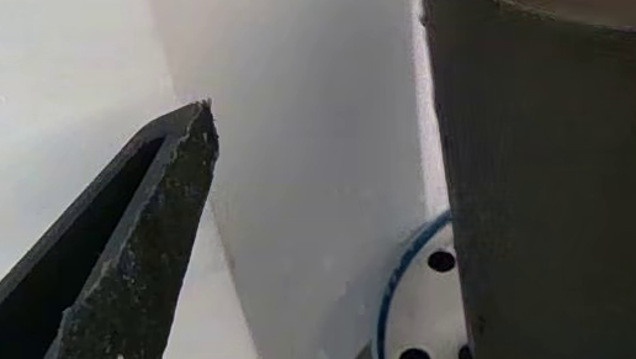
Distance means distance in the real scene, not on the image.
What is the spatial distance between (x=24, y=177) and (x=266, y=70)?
5.7 centimetres

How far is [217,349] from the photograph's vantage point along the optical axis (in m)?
0.21

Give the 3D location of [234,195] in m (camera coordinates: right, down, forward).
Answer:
(-0.018, 0.004, 0.192)

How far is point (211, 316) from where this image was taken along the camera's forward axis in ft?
0.67

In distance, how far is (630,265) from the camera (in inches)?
5.53

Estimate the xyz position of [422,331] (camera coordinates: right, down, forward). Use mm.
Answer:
(31, 45, 238)

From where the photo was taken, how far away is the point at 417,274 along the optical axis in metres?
0.25

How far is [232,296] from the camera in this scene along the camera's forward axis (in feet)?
0.67

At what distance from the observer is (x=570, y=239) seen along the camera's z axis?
0.14 m

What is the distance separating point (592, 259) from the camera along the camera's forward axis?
14.3 cm

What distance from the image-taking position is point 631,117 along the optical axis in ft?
0.38

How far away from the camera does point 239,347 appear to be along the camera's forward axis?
0.705 feet

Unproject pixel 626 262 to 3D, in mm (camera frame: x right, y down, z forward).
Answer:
(56, 15, 140)
